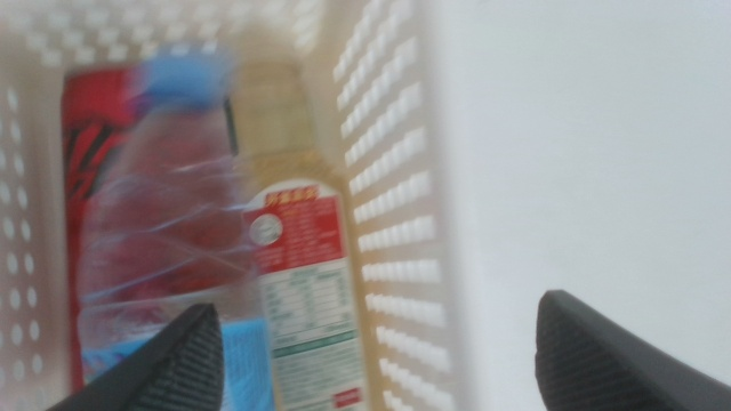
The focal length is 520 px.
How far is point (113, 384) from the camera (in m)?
0.084
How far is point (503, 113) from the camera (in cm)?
32.6
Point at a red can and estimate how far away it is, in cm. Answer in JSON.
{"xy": [93, 126], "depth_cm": 22.6}
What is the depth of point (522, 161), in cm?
32.4
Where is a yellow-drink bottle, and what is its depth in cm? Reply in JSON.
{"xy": [290, 228], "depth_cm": 22.4}
